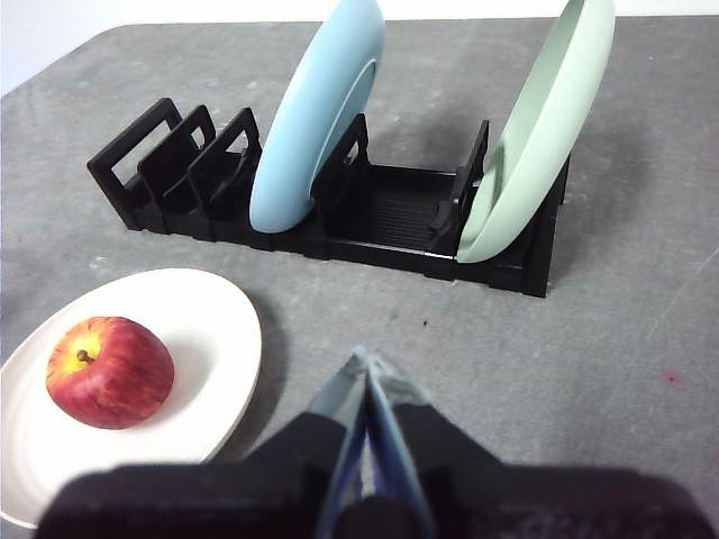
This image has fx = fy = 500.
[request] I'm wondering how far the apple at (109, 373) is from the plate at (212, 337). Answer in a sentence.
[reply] From the plate at (212, 337) to the apple at (109, 373) it is 8.9 cm.
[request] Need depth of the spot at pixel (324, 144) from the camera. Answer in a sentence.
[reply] From the lens, the spot at pixel (324, 144) is about 34.3 cm away.
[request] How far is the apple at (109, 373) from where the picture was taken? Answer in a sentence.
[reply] From where the picture was taken, the apple at (109, 373) is about 30.3 cm away.
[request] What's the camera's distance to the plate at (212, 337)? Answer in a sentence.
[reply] From the viewpoint of this photo, the plate at (212, 337) is 38.3 cm away.
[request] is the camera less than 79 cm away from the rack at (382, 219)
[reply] Yes.
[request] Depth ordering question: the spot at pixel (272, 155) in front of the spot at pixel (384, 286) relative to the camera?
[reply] Yes.
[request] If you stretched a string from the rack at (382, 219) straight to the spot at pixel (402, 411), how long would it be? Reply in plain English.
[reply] Straight-line distance, the rack at (382, 219) to the spot at pixel (402, 411): 36.0 cm.
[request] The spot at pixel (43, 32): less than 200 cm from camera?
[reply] Yes.
